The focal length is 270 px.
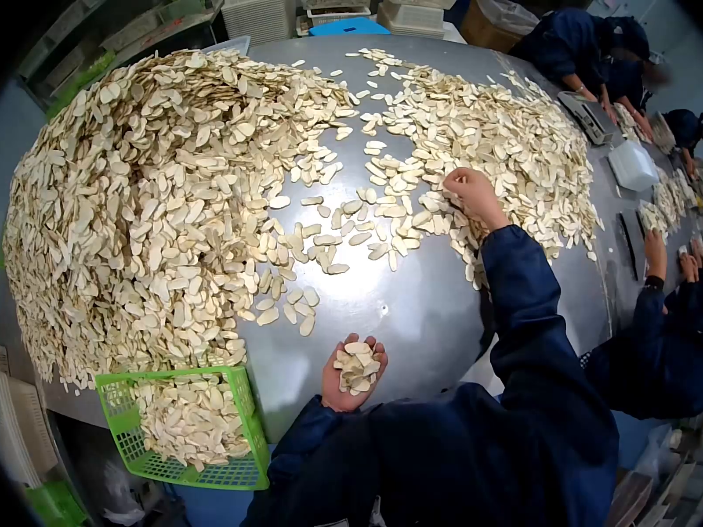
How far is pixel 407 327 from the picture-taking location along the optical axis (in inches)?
17.82

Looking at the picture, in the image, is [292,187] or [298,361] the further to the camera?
[292,187]

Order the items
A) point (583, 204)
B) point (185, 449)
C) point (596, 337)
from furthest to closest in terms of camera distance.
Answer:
point (583, 204) → point (596, 337) → point (185, 449)

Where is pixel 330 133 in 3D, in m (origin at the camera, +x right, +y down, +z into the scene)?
(-0.049, -0.285, 0.547)

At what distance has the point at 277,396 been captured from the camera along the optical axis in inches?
16.61

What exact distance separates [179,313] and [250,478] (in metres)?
0.30

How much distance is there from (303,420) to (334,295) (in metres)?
0.22

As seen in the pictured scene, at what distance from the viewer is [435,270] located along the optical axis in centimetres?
47.8

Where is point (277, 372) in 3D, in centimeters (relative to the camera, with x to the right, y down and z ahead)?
(-13.3, 18.8, 43.3)

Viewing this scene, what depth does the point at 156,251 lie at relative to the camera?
13.12 inches

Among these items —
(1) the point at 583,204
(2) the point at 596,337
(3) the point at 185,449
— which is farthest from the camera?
(1) the point at 583,204

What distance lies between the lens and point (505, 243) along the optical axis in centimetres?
36.3

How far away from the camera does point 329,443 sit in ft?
1.13

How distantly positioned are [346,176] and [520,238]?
13.41 inches

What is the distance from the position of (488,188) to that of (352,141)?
297 mm

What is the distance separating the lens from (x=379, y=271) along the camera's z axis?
47.6 cm

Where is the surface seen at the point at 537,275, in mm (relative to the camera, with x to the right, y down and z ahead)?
(281, 15, 341)

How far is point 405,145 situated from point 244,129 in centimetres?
33.5

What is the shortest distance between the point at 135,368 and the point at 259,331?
0.31m

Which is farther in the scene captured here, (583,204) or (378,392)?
(583,204)

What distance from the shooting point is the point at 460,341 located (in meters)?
0.45

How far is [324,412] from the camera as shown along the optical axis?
37.7cm

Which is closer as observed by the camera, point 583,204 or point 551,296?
point 551,296
